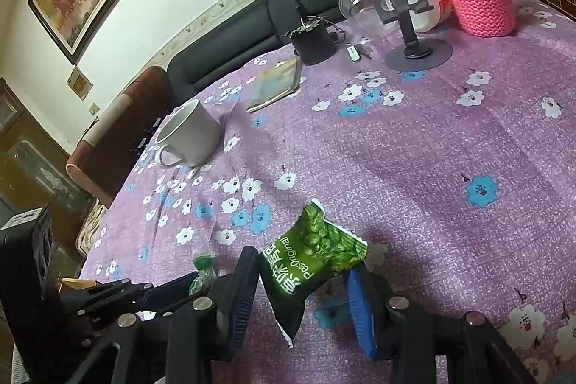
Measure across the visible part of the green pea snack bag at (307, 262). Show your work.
Physical span ≈ 4.5 cm
Edges: (270, 305), (339, 227)
Apparent span = √((339 − 270)² + (305 − 227)²) = 104 px
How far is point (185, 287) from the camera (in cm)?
17.9
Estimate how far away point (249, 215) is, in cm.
21.9
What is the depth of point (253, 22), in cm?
116.1
